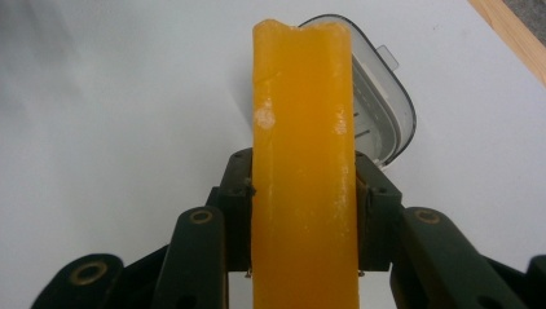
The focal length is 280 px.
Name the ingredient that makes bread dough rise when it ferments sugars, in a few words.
yeast

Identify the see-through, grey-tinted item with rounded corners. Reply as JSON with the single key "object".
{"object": "plastic container"}

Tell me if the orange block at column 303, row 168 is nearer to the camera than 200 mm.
Yes.

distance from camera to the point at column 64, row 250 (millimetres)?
Estimated at 212 mm.

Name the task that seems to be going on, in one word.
Grasping

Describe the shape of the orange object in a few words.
long rectangular bar

